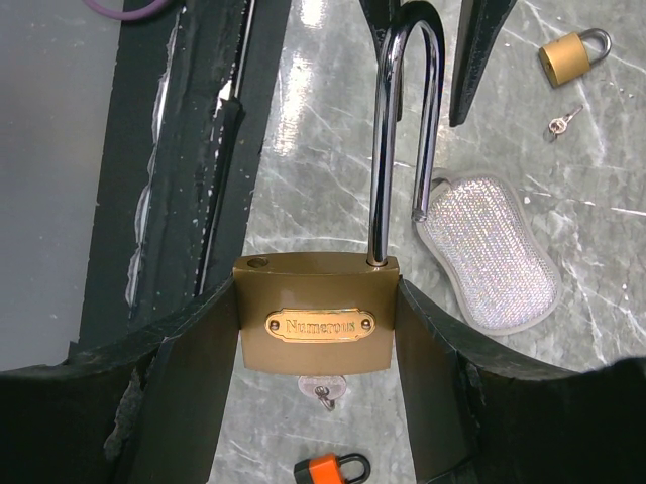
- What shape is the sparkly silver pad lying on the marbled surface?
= It is a rounded oblong that narrows in at the middle, a bit like a peanut.
- Let me know the depth of the spot at x=336, y=208. Report lengths in centimetres. A rough figure will do. Digits only.
= 38
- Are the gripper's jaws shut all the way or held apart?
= Held apart, around a padlock
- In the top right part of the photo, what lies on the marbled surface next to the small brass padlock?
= Small keys
